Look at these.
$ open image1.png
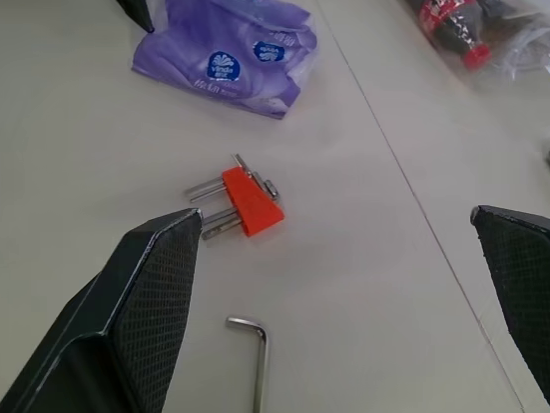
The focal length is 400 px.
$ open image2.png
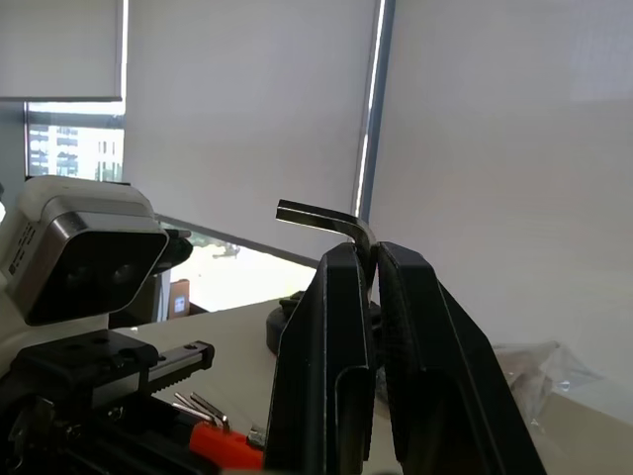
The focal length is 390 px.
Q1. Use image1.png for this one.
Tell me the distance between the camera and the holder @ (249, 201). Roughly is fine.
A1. around 266 mm

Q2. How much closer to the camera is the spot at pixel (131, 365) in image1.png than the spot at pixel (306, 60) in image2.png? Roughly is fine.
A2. 847 mm

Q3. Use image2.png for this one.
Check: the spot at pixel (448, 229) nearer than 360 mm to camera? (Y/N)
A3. N

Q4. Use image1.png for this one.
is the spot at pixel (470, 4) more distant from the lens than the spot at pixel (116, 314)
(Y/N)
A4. Y

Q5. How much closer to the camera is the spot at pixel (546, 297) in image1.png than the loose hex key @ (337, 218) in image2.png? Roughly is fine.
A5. 34 mm

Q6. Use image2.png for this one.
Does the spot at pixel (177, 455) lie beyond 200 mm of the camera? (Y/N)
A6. N

